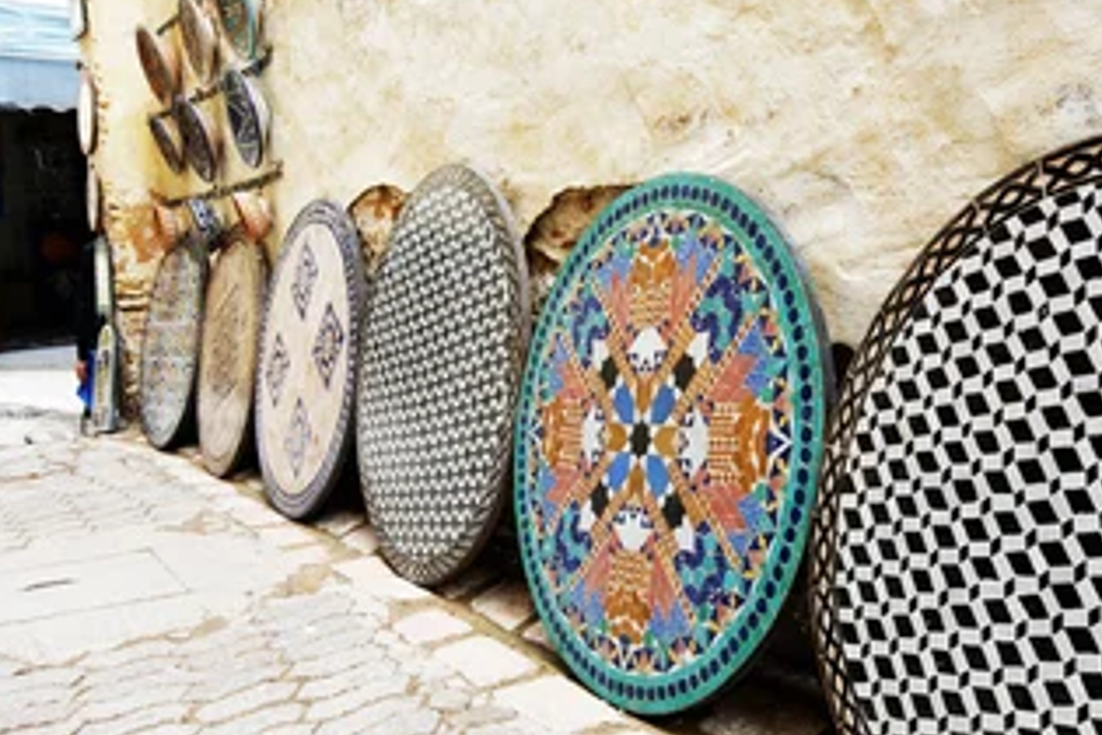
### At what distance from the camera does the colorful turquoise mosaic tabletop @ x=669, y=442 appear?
about 2.49m

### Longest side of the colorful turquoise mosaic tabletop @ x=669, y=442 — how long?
about 1.07m

